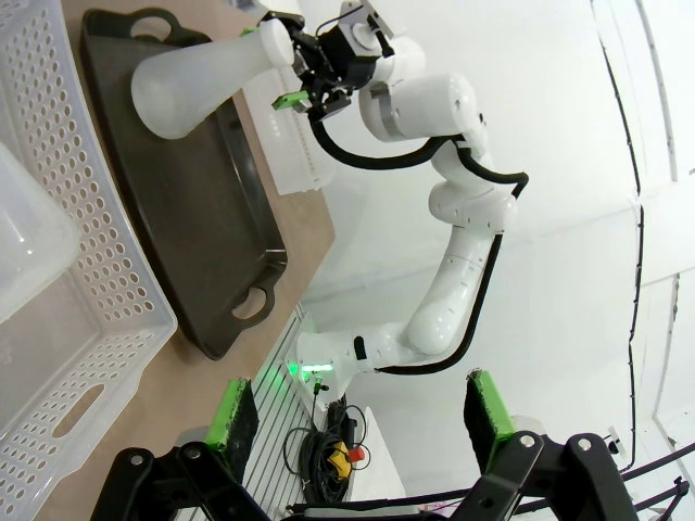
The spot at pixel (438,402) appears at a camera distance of 201cm.
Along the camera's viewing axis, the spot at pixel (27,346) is 20cm out.
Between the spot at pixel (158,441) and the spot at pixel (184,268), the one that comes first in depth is the spot at pixel (158,441).
